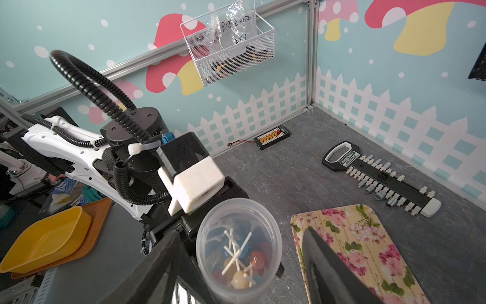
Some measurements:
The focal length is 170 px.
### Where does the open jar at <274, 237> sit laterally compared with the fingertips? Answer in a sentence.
Compared with the fingertips, the open jar at <274, 237> sits off to the side by 0.9 in right.

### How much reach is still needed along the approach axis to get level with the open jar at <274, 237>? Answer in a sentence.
Depth-wise, along the approach, the open jar at <274, 237> lies in front of the fingers by 0.6 in.

